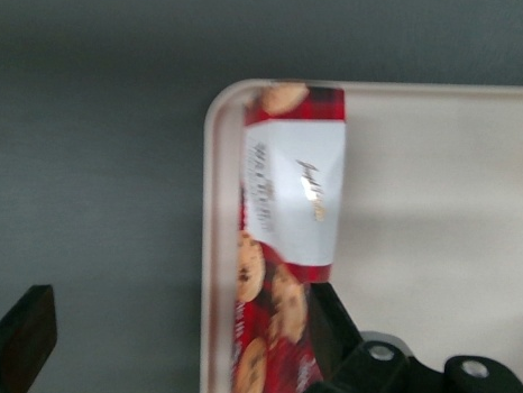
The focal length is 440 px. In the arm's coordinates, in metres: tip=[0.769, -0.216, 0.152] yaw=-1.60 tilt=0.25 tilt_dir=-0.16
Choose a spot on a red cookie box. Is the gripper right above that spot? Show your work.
Red cookie box: pixel (292, 197)
Spot straight below the gripper: (185, 238)
Error right in the picture ≈ 0.053 m
Error up in the picture ≈ 0.032 m
Picture right, in the arm's axes = (cos(yaw), sin(yaw)) = (cos(-1.60), sin(-1.60)) = (-0.029, -1.000)
Picture up, in the arm's axes = (-sin(yaw), cos(yaw)) = (1.000, -0.029)
Move = error right × picture right + error up × picture up = 0.053 × (-0.029, -1.000) + 0.032 × (1.000, -0.029) = (0.030, -0.054) m
New position = tip + move = (0.769, -0.216) + (0.030, -0.054) = (0.799, -0.270) m
Distance to move = √(0.030² + (-0.054)²) = 0.062 m
Lined up (within 0.02 m)? 0.062 ≥ 0.02, so no
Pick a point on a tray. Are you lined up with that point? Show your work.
Tray: pixel (219, 241)
Spot straight below the gripper: (185, 238)
Error right in the picture ≈ 0.023 m
Error up in the picture ≈ -0.002 m
Picture right, in the arm's axes = (cos(yaw), sin(yaw)) = (cos(-1.60), sin(-1.60)) = (-0.029, -1.000)
Picture up, in the arm's axes = (-sin(yaw), cos(yaw)) = (1.000, -0.029)
Move = error right × picture right + error up × picture up = 0.023 × (-0.029, -1.000) + (-0.002) × (1.000, -0.029) = (-0.003, -0.023) m
New position = tip + move = (0.769, -0.216) + (-0.003, -0.023) = (0.766, -0.239) m
Distance to move = √((-0.003)² + (-0.023)²) = 0.023 m
Lined up (within 0.02 m)? 0.023 ≥ 0.02, so no
